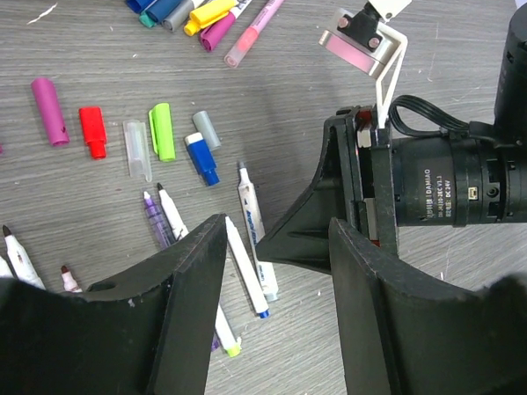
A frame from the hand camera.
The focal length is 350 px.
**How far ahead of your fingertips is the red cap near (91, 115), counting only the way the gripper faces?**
10 cm

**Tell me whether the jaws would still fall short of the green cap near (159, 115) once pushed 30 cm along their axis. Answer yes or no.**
no

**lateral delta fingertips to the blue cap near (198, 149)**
left by 6 cm

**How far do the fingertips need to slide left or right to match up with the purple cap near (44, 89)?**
left by 15 cm

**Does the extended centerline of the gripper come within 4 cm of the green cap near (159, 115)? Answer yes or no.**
no

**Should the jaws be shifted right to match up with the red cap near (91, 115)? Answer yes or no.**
no

